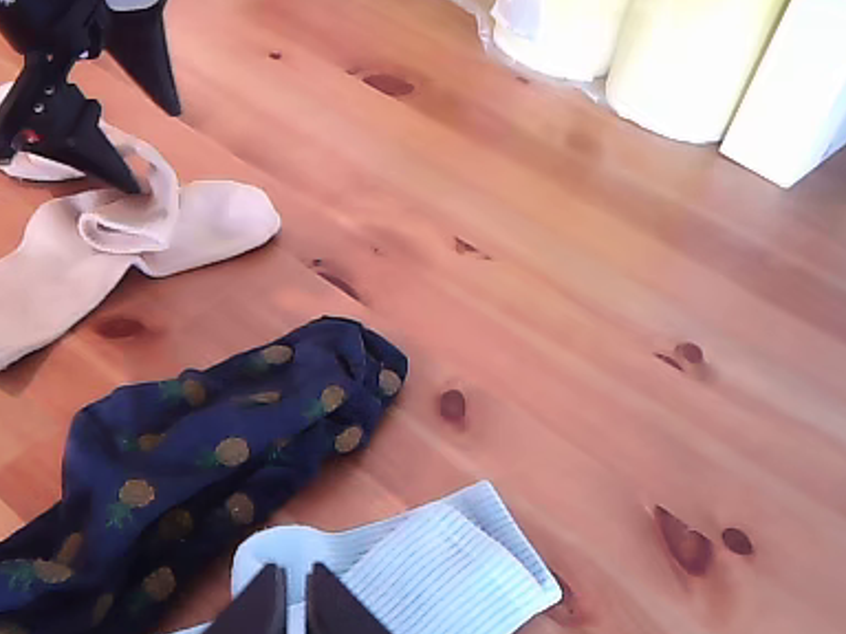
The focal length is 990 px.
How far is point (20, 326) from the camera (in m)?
0.54
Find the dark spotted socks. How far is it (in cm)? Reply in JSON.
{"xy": [155, 489], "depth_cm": 42.6}
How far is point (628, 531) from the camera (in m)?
0.48
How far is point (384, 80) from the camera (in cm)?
75.1
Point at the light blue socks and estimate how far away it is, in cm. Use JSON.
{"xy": [410, 591], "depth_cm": 43.0}
